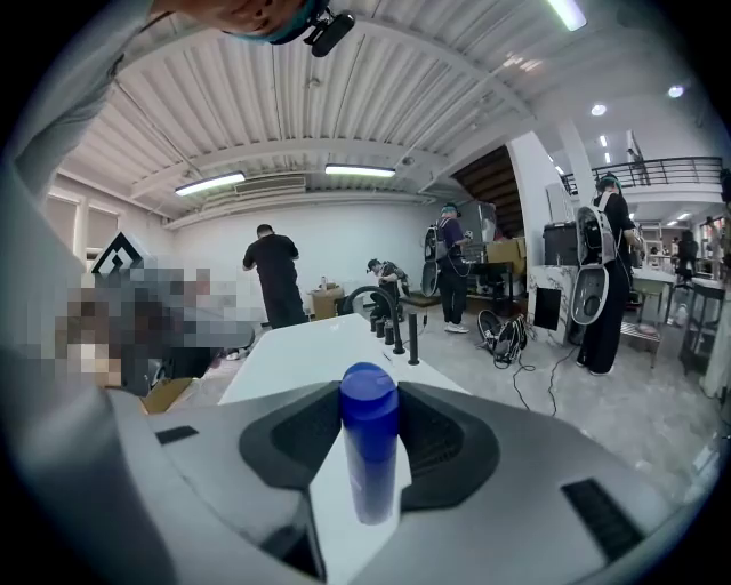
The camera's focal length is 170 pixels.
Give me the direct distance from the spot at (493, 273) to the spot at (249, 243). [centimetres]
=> 451.8 centimetres.
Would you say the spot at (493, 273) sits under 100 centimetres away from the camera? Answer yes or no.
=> No.
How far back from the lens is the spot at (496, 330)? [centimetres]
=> 155.5 centimetres.
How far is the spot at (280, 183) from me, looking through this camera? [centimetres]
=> 256.4 centimetres.
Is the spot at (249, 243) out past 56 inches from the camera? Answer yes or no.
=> Yes.
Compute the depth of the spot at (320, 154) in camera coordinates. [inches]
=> 90.8 inches.
